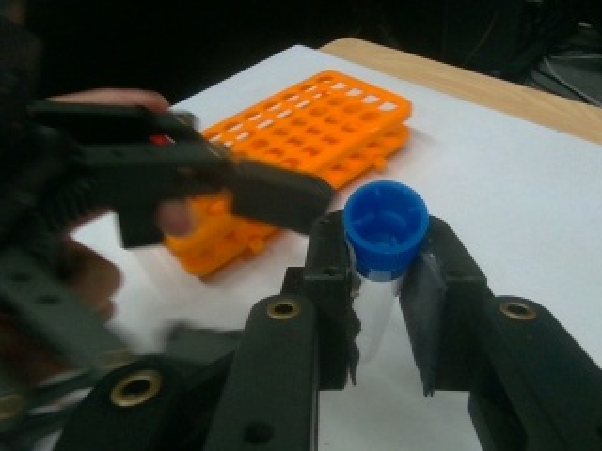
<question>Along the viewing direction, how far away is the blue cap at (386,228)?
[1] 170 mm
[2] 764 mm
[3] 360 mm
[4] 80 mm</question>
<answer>[4] 80 mm</answer>
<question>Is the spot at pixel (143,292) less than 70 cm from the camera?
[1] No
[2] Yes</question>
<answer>[2] Yes</answer>
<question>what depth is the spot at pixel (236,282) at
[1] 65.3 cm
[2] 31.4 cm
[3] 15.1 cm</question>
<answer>[2] 31.4 cm</answer>
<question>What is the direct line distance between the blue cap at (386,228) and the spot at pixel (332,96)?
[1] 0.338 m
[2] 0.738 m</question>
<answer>[1] 0.338 m</answer>
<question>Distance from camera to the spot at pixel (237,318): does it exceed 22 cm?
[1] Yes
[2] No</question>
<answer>[1] Yes</answer>
